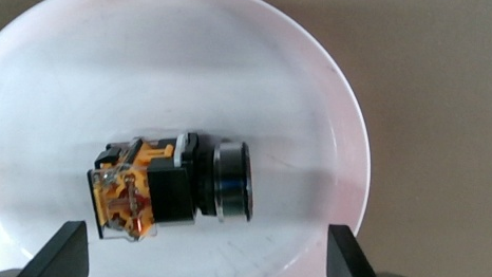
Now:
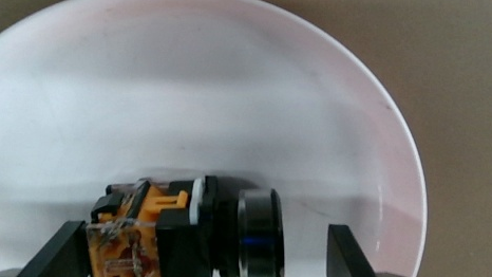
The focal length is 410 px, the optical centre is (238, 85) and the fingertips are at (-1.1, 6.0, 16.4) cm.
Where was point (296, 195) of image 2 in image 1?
[263, 149]
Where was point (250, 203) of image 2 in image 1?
[224, 153]
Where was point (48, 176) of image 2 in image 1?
[57, 136]
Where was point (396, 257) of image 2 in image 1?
[346, 200]
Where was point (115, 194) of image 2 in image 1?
[114, 148]
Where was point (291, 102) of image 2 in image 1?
[258, 71]
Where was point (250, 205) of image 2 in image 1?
[224, 155]
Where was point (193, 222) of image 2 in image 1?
[177, 165]
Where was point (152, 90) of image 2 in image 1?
[142, 63]
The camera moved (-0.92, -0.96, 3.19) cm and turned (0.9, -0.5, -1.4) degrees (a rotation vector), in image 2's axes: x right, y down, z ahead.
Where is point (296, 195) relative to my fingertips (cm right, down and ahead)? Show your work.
Same point in image 1: (263, 149)
Lens distortion: small
Corrected for the turn = (263, 149) rotated by (-0.9, 0.5, 1.4) degrees = (265, 156)
Disparity in y = 156 - 195 = -39 px
Pixels from centre = 156 - 85 = 71 px
Depth = (focal length * move down - pixels from centre * move ahead) / disparity = (410 * (-0.96) - 71 * 3.19) / (-39) = (-393.6 - 226.49) / (-39) = -620.09 / (-39) = 15.9 cm
Right of the camera = (x - centre x) * depth / focal length = (296 - 238) * 15.9 / 410 = 2.2 cm
Down from the camera = (y - centre y) * depth / focal length = (195 - 85) * 15.9 / 410 = 4.3 cm
From the fingertips = (right, down, depth) - fingertips = (2.2, 4.3, 15.9) - (-1.1, 6.0, 16.4) = (3.3, -1.7, -0.5) cm
Between the fingers? maybe
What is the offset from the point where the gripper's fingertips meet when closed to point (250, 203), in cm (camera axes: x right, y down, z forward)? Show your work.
Same point in image 1: (224, 153)
Lens distortion: small
Corrected for the turn = (224, 153) rotated by (-0.9, 0.5, 1.4) degrees = (226, 159)
Disparity in y = 159 - 203 = -44 px
Pixels from centre = 159 - 85 = 74 px
Depth = (focal length * move down - pixels from centre * move ahead) / disparity = (410 * (-0.96) - 74 * 3.19) / (-44) = (-393.6 - 236.06) / (-44) = -629.66 / (-44) = 14.3 cm
Right of the camera = (x - centre x) * depth / focal length = (250 - 238) * 14.3 / 410 = 0.4 cm
Down from the camera = (y - centre y) * depth / focal length = (203 - 85) * 14.3 / 410 = 4.1 cm
From the fingertips = (right, down, depth) - fingertips = (0.4, 4.1, 14.3) - (-1.1, 6.0, 16.4) = (1.5, -1.9, -2.1) cm
Between the fingers? no
